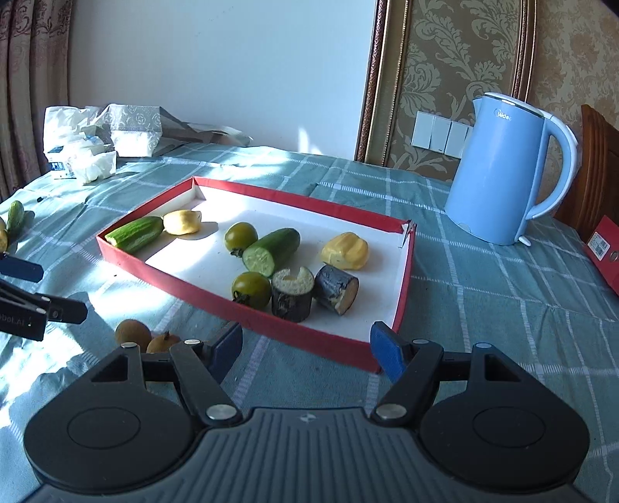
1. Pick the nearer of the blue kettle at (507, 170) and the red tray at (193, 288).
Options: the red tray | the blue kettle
the red tray
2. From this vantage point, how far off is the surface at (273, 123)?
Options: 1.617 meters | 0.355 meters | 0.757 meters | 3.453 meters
0.757 meters
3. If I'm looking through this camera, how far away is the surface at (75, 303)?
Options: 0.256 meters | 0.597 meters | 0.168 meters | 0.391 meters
0.168 meters
